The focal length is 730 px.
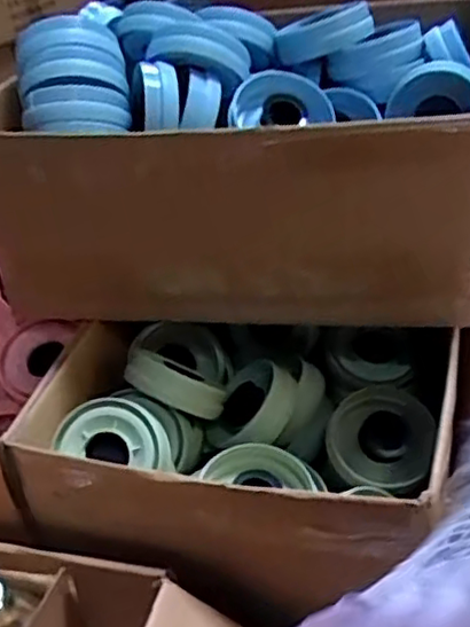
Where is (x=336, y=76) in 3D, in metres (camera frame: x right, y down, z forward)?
(0.137, -0.314, 1.004)

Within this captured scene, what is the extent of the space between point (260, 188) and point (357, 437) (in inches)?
12.60

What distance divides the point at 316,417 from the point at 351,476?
9.6 centimetres

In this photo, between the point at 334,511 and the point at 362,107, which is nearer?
the point at 334,511

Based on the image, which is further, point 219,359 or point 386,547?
point 219,359

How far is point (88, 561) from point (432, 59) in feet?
2.47

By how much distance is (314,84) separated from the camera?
1.00m

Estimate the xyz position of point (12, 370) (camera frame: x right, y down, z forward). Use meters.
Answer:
(-0.314, 0.083, 1.036)

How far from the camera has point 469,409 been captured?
819 mm

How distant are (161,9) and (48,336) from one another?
469 millimetres

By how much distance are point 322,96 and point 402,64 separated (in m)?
0.11

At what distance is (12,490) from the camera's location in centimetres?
78.1

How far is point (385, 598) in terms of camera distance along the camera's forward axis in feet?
0.97

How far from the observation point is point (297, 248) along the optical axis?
2.597 feet

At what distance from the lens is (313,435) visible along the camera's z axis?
0.92 metres

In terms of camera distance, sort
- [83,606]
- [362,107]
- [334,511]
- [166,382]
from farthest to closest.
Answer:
1. [362,107]
2. [166,382]
3. [83,606]
4. [334,511]

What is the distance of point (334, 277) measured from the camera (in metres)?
0.80

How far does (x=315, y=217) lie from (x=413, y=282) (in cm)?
13.7

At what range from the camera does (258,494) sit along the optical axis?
2.182 ft

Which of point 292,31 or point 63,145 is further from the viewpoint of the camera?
point 292,31

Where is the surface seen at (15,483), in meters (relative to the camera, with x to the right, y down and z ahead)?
(-0.236, 0.183, 0.776)

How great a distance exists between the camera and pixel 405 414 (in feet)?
2.83

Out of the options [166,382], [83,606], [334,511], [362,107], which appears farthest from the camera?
[362,107]
